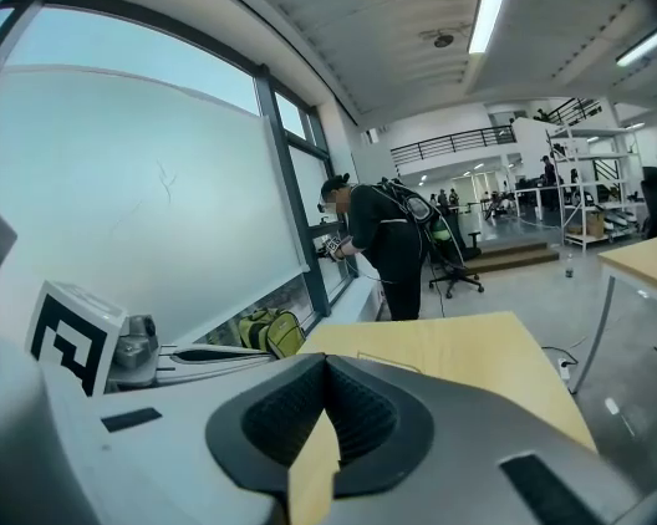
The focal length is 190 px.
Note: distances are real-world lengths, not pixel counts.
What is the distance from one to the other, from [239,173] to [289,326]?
0.89 m

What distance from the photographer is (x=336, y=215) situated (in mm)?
2102

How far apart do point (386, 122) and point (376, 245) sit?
2.77m

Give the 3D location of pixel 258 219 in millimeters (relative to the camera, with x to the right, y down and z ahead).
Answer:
(-424, -261, 1081)

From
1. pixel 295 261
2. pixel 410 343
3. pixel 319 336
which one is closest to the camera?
pixel 410 343

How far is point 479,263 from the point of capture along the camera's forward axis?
7.168 feet

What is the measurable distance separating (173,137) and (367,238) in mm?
1164

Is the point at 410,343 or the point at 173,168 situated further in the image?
the point at 173,168

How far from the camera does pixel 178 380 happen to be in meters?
0.09

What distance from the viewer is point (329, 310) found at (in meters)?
1.43

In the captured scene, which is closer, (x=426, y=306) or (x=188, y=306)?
(x=188, y=306)

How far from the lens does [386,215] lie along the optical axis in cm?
113.0

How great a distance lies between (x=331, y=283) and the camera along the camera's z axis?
1860 millimetres

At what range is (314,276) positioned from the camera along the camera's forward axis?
4.585 ft

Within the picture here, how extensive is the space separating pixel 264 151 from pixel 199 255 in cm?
90.4

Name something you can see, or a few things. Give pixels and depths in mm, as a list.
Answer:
- stand [386, 358]: 410 mm

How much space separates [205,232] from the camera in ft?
2.52

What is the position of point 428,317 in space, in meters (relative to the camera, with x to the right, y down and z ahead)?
(0.965, 0.530, 1.647)
